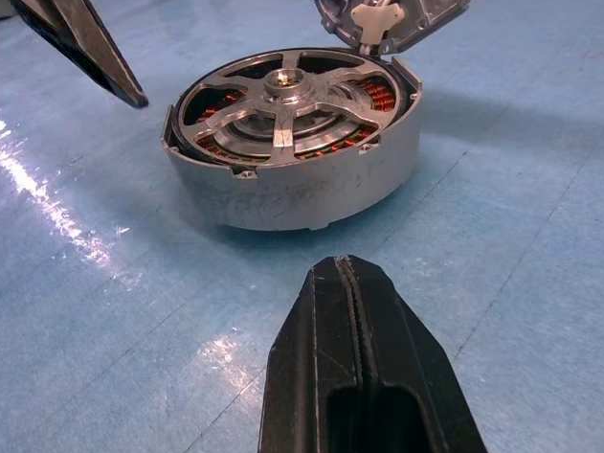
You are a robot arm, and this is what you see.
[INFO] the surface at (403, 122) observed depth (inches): 5.0
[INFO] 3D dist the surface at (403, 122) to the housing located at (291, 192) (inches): 1.8
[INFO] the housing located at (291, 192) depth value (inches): 4.8
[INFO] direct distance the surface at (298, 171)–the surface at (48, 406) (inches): 4.0
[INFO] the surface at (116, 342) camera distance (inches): 4.8
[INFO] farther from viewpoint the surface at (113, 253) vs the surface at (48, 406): surface at (113, 253)
